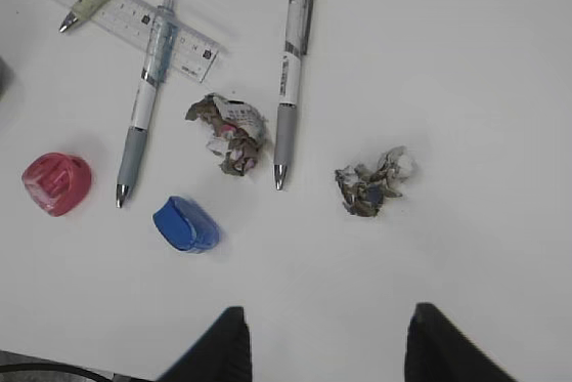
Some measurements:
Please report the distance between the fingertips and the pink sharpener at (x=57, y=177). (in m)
Around 0.29 m to the pink sharpener at (x=57, y=177).
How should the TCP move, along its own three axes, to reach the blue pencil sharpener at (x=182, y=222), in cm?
Shift 8 cm to the left, 6 cm down and 18 cm forward.
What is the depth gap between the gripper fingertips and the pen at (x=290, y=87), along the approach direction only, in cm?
About 23 cm.
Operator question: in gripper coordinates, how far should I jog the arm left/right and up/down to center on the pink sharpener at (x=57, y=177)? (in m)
To line the gripper up with the pink sharpener at (x=57, y=177) in its own frame, it should move 0.18 m to the left and 0.05 m down.
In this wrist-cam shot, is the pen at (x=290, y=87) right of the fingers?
nope
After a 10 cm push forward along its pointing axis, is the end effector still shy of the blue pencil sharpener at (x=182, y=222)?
yep
